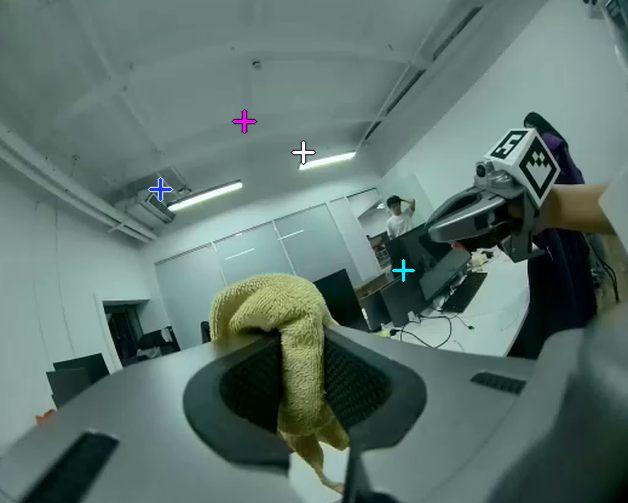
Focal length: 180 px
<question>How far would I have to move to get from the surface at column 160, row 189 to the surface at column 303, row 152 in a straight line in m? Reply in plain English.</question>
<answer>Just about 2.95 m.</answer>
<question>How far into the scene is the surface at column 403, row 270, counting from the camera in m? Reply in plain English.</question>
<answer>About 1.23 m.</answer>
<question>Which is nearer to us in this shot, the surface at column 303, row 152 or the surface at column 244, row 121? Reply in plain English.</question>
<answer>The surface at column 244, row 121 sits closer.</answer>
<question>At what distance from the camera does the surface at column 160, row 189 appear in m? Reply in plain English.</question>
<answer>Around 2.43 m.</answer>
